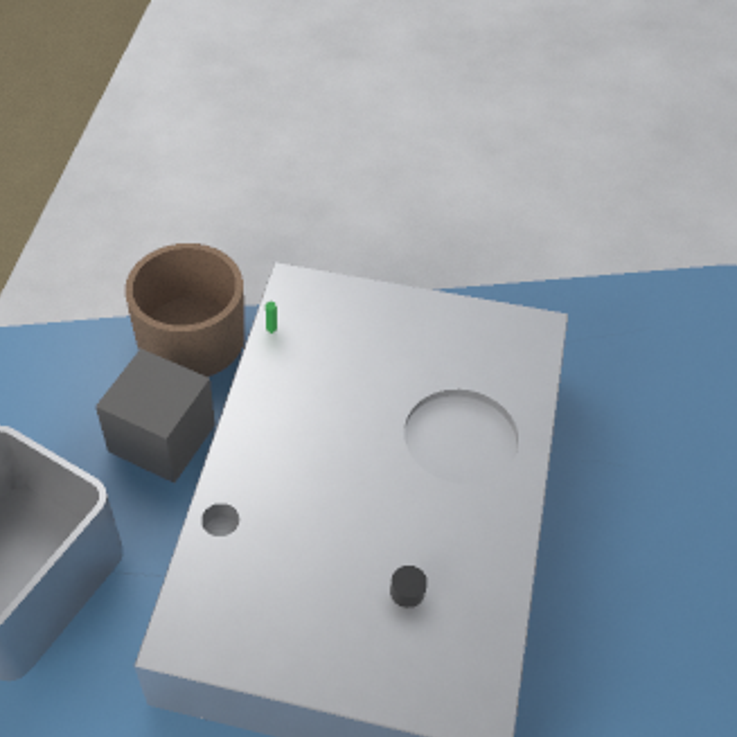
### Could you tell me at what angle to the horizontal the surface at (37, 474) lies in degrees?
roughly 90 deg

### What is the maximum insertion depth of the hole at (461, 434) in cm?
roughly 0.4 centimeters

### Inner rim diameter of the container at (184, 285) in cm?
roughly 4.3 centimeters

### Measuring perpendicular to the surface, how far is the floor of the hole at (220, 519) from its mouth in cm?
roughly 0.9 centimeters

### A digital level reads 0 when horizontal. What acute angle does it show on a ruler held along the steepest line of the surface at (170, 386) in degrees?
roughly 0 deg

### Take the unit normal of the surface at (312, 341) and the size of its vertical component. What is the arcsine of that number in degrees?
roughly 90 deg

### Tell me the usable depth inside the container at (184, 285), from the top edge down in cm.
roughly 3.0 centimeters

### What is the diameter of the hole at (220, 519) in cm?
roughly 1.3 centimeters

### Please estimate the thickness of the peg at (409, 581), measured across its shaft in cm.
roughly 1.2 centimeters

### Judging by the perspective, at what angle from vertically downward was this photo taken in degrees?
roughly 38 deg

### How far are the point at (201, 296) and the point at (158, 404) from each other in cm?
roughly 8.6 centimeters

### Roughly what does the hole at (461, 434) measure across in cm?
roughly 4.2 centimeters

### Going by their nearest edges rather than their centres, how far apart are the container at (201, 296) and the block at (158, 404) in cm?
roughly 1.1 centimeters

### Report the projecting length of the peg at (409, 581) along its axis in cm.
roughly 0.8 centimeters

